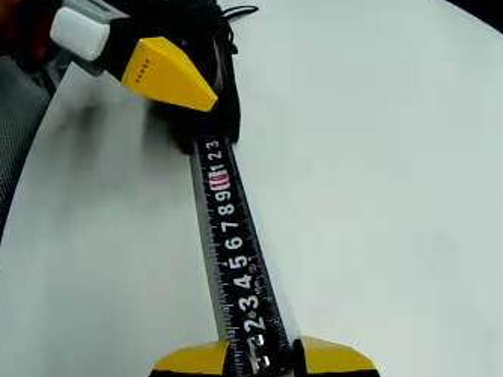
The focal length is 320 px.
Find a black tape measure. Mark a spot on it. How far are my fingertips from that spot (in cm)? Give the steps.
Where the fingertips would meet: at (262, 337), depth ≈ 12.5 cm
Black tape measure: at (247, 311), depth ≈ 12.4 cm
Forward = object depth - fingertip depth = 12.4 - 12.5 = -0.1 cm
Right of the fingertips ≈ -0.6 cm
Down from the fingertips ≈ -1.3 cm
Total distance = sqrt(forward^2 + right^2 + down^2) = sqrt((-0.1)^2 + (-0.6)^2 + (-1.3)^2) = 1.4 cm
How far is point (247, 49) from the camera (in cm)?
28.5
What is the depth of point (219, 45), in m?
0.17
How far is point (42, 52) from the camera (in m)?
0.16
